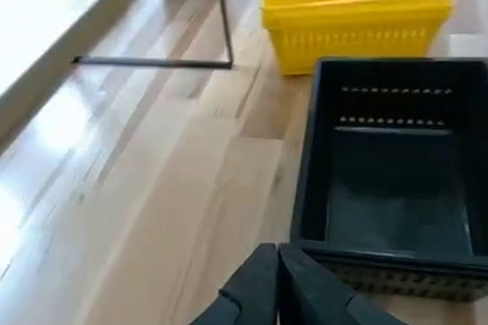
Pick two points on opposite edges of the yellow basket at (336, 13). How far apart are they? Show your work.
True span ~ 14.4 cm
Edge pixels: (263, 23), (442, 23)
Span in the image = 442 - 263 = 179 px
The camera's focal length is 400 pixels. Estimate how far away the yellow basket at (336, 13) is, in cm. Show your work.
Distance = focal length * true span / span in the image = 400 * 14.4 / 179 = 32.2 cm
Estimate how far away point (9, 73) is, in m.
0.16
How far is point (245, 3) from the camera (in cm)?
49.2
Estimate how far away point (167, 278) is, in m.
0.26
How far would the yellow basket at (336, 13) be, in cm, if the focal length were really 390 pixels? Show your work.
Distance = focal length * true span / span in the image = 390 * 14.4 / 179 = 31.4 cm
